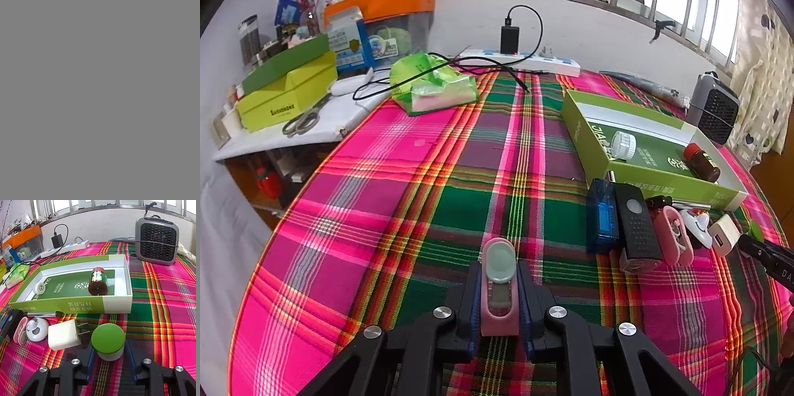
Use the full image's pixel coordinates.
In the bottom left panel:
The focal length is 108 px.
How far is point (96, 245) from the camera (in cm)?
41.3
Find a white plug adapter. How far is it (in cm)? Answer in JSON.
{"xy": [65, 334], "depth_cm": 11.9}
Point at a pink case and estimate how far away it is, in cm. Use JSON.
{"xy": [20, 333], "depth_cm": 12.5}
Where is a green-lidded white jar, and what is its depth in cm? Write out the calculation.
Location: (108, 342)
Opposite edges: (90, 340), (124, 344)
Apparent size = sqrt((124 - 90)^2 + (344 - 340)^2) = 34 px
Physical size: about 3.2 cm
Distance from the camera = focal length * physical size / apparent size = 108 * 3.2 / 34 = 10.2 cm
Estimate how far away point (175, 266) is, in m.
0.253
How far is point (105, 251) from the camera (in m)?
0.342
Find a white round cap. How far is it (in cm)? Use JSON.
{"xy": [39, 288], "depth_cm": 18.9}
